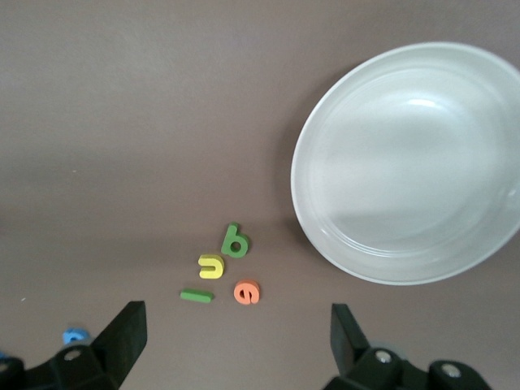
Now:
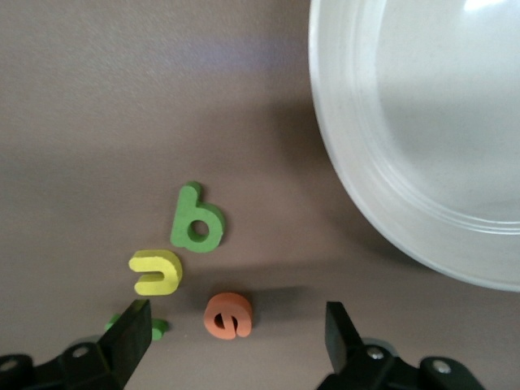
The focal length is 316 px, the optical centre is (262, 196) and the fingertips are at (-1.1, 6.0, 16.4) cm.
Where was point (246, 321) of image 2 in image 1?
[256, 294]
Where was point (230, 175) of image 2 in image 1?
[253, 221]
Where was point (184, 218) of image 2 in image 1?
[229, 240]
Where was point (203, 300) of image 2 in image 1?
[234, 281]
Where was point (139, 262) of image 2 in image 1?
[203, 261]
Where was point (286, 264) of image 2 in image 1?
[278, 265]
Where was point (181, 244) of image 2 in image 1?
[226, 252]
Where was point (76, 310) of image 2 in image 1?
[165, 285]
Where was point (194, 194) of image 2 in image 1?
[235, 229]
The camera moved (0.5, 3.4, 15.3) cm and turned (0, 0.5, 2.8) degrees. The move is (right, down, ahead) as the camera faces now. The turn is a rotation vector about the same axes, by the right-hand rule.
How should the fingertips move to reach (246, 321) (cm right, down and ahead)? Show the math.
In image 1: (256, 294)
Lens distortion: small
Corrected for the turn = (256, 294) rotated by (0, -0.5, -2.8) degrees = (258, 294)
Disparity in y = 294 - 321 = -27 px
Pixels from centre = 294 - 196 = 98 px
Depth = (focal length * move down - pixels from centre * move ahead) / disparity = (316 * 3.4 - 98 * 15.3) / (-27) = (1074.4 - 1499.4) / (-27) = -425 / (-27) = 15.7 cm
Right of the camera = (x - centre x) * depth / focal length = (246 - 262) * 15.7 / 316 = -0.8 cm
Down from the camera = (y - centre y) * depth / focal length = (321 - 196) * 15.7 / 316 = 6.2 cm
Offset = (right, down, depth) - fingertips = (-0.8, 6.2, 15.7) - (-1.1, 6.0, 16.4) = (0.3, 0.2, -0.7) cm
Would closing now pinch that exact spot? yes
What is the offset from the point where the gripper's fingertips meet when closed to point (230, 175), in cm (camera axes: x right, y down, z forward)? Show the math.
In image 1: (253, 221)
Lens distortion: small
Corrected for the turn = (253, 221) rotated by (0, -0.5, -2.8) degrees = (251, 221)
Disparity in y = 221 - 175 = 46 px
Pixels from centre = 221 - 196 = 25 px
Depth = (focal length * move down - pixels from centre * move ahead) / disparity = (316 * 3.4 - 25 * 15.3) / 46 = (1074.4 - 382.5) / 46 = 691.9 / 46 = 15.0 cm
Right of the camera = (x - centre x) * depth / focal length = (230 - 262) * 15.0 / 316 = -1.5 cm
Down from the camera = (y - centre y) * depth / focal length = (175 - 196) * 15.0 / 316 = -1.0 cm
Offset = (right, down, depth) - fingertips = (-1.5, -1.0, 15.0) - (-1.1, 6.0, 16.4) = (-0.4, -7.0, -1.4) cm
Would closing now pinch that exact spot? no
